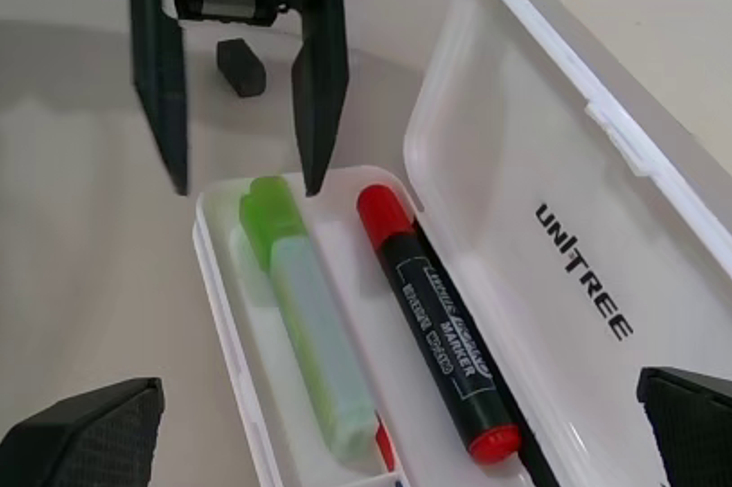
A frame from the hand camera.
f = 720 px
Ignore everything else; how wide is the pale green marker near x=270, y=214, in mm? Roughly is fine.
About 19 millimeters
In terms of depth, which comes first from the camera: the pale green marker near x=270, y=214 or the black UNITREE lettering near x=565, y=241?
The black UNITREE lettering
